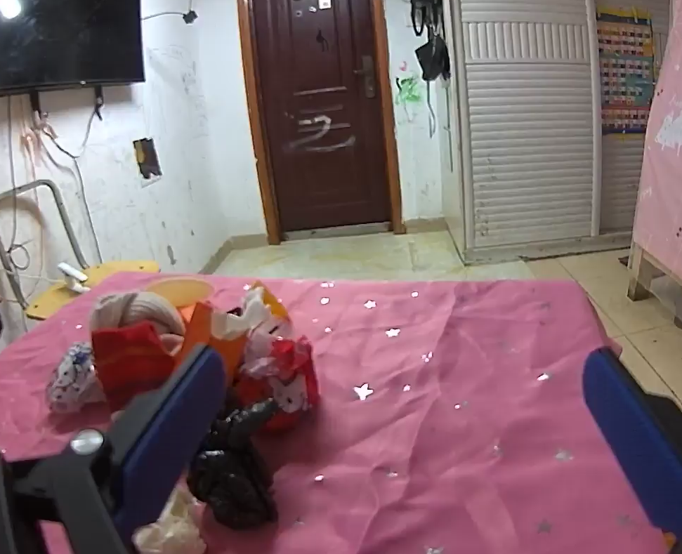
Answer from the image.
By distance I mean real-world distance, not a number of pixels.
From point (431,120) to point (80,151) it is 1.98 m.
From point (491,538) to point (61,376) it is 0.32 m.
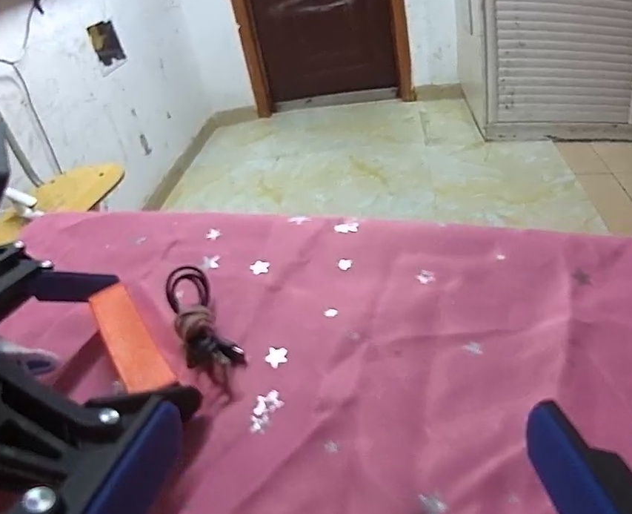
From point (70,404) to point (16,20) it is 1.54 m.
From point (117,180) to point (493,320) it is 0.97 m.
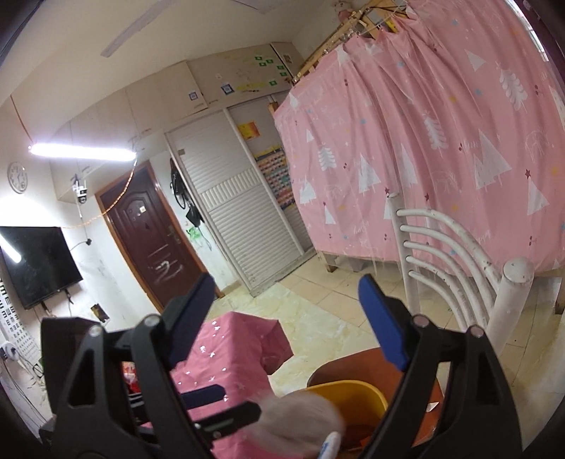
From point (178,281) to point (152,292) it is 0.41 m.
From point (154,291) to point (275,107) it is 2.64 m.
